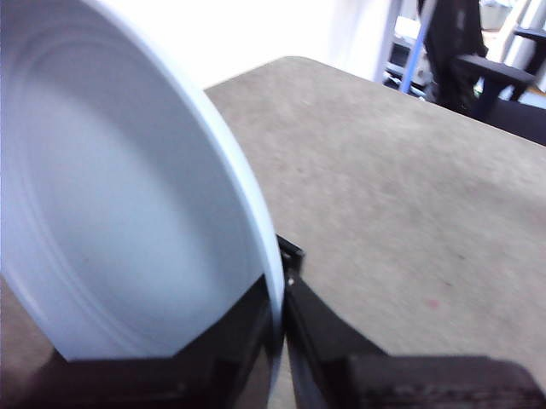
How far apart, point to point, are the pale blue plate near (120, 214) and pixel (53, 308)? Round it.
3 inches
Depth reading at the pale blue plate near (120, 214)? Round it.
6 inches
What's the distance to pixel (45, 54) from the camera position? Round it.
5 inches
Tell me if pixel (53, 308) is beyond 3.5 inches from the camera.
Yes
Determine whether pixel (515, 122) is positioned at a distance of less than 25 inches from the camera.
No
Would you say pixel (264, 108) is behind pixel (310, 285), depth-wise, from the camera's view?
Yes
